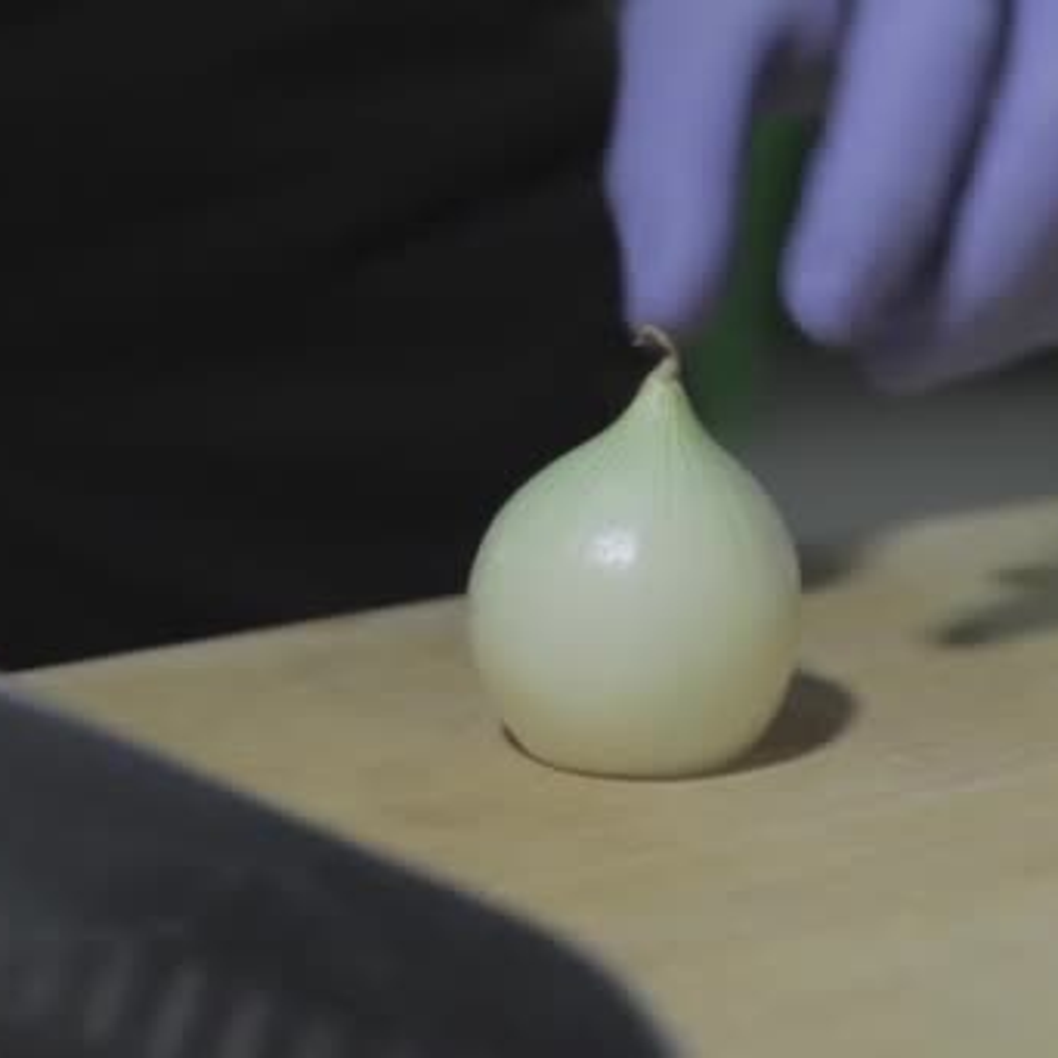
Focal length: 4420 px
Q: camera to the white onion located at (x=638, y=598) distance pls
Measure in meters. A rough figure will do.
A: 0.65m
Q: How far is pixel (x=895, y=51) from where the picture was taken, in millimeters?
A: 688mm
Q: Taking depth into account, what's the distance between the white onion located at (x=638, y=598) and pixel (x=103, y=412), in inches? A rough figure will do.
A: 7in
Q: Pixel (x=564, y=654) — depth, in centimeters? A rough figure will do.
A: 65cm
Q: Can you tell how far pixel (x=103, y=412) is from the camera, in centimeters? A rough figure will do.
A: 79cm
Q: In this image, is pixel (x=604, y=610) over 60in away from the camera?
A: no
